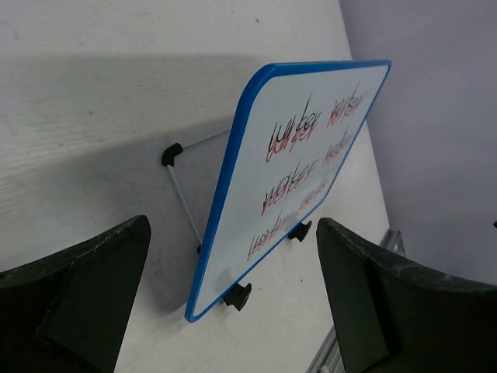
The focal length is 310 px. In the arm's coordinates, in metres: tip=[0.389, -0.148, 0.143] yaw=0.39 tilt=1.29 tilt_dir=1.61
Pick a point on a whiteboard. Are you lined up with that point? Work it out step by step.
Whiteboard: pixel (300, 114)
Spot straight below the gripper: (105, 237)
Offset right in the picture ≈ 0.061 m
Offset up in the picture ≈ 0.080 m
Picture right, in the arm's axes = (cos(yaw), sin(yaw)) = (cos(0.39), sin(0.39)) = (0.925, 0.380)
Picture up, in the arm's axes = (-sin(yaw), cos(yaw)) = (-0.380, 0.925)
Move = offset right × picture right + offset up × picture up = 0.061 × (0.925, 0.380) + 0.080 × (-0.380, 0.925) = (0.026, 0.097) m
New position = tip + move = (0.389, -0.148) + (0.026, 0.097) = (0.415, -0.051) m
Distance to move = √(0.026² + 0.097²) = 0.100 m
Lined up (within 0.02 m)? 0.100 ≥ 0.02, so no
